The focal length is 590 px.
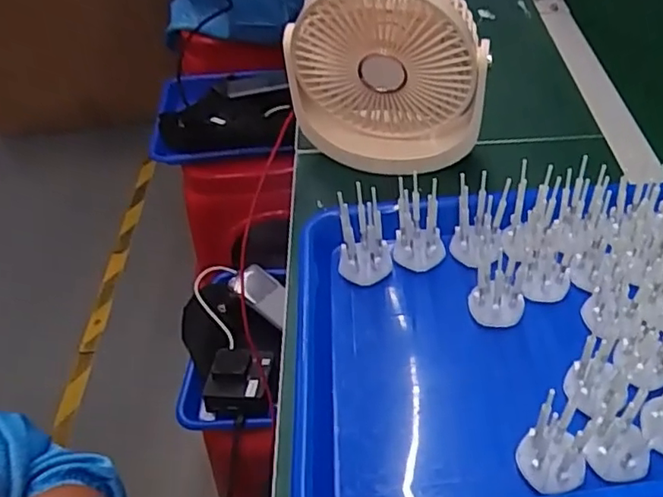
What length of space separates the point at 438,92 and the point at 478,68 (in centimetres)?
4.1

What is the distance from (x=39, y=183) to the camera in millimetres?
1693

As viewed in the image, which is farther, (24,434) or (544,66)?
(544,66)

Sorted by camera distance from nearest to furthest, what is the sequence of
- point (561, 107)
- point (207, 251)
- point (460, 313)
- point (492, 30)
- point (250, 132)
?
point (460, 313) < point (492, 30) < point (561, 107) < point (250, 132) < point (207, 251)

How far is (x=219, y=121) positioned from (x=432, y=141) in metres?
0.532

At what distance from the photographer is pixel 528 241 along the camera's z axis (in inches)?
16.95

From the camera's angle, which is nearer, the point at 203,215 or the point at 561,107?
the point at 561,107

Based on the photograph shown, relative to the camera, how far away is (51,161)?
1723 mm

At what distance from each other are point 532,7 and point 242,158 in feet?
1.576

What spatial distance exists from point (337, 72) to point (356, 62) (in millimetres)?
22

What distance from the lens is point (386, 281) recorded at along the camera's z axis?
1.429ft

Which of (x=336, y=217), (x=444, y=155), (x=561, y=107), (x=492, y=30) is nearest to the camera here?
(x=336, y=217)

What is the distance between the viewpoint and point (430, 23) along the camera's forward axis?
1.379 ft

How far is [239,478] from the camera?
748mm

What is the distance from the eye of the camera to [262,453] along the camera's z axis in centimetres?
74.6

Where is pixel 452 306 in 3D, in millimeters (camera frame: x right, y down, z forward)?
(88, 42, 419)

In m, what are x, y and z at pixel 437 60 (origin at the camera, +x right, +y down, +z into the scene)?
(0.084, -0.148, 0.454)

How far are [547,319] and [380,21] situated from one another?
0.877ft

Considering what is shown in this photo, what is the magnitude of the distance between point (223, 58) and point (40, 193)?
72.2cm

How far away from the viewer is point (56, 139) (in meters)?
1.768

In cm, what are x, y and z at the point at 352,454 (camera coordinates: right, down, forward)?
(1.4, 12.3, 35.6)

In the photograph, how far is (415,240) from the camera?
0.449 m

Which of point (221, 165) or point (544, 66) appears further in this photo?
point (221, 165)
